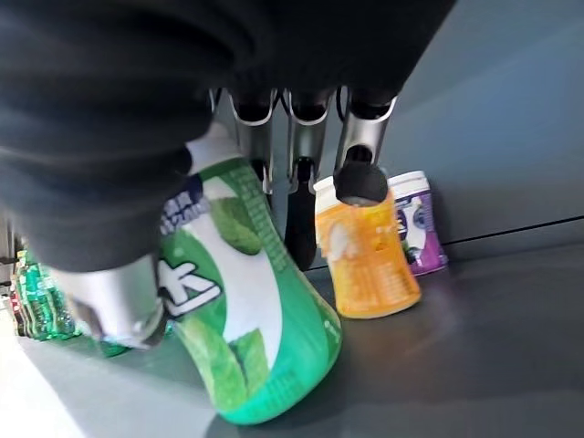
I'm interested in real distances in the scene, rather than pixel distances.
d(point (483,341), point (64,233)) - 158 millimeters.
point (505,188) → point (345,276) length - 174 millimeters.
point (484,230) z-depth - 272 millimeters.
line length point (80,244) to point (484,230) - 315 millimeters.
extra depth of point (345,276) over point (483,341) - 83 millimeters.
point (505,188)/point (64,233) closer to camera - Point (64,233).
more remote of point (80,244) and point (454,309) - Point (454,309).
